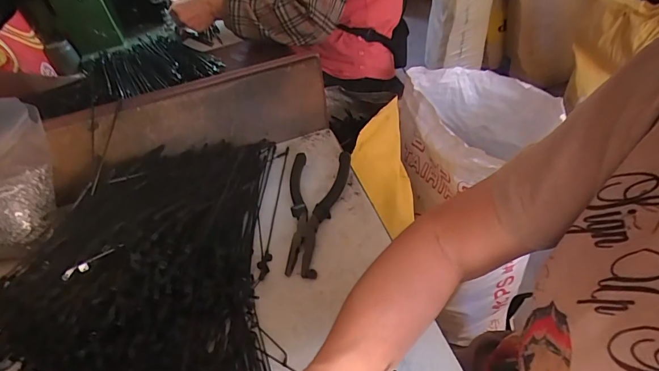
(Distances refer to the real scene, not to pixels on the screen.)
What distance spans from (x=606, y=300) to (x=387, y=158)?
0.482 m

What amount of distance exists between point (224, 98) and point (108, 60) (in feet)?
1.255

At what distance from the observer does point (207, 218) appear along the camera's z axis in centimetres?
42.9

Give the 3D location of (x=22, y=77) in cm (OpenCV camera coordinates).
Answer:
(-56.9, -20.0, 72.3)

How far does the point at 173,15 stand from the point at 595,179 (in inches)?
34.34

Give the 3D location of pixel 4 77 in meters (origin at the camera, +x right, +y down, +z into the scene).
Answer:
(-0.585, -0.194, 0.700)

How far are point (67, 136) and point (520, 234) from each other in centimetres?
50.7

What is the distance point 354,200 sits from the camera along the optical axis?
47.7 centimetres

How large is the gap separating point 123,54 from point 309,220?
57.2 centimetres

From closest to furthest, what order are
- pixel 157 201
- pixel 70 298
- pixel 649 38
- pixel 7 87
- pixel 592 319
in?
pixel 592 319 < pixel 70 298 < pixel 157 201 < pixel 7 87 < pixel 649 38

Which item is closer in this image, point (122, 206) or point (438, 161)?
point (122, 206)

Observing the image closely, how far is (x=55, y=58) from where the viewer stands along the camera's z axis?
0.837m

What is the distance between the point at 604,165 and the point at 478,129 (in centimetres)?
77.1

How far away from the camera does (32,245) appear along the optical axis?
45.8 centimetres

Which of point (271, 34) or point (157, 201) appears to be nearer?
point (157, 201)

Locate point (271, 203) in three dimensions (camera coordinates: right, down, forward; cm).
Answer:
(-7.3, 2.2, 49.1)

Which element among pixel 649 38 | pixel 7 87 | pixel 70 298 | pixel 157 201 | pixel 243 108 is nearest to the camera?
pixel 70 298

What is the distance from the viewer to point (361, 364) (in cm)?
26.4

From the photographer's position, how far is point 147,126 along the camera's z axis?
50.0 centimetres

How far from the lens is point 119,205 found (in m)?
0.465

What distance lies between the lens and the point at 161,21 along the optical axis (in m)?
0.917

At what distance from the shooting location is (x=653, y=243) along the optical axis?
0.197 m

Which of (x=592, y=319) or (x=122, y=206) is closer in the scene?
(x=592, y=319)
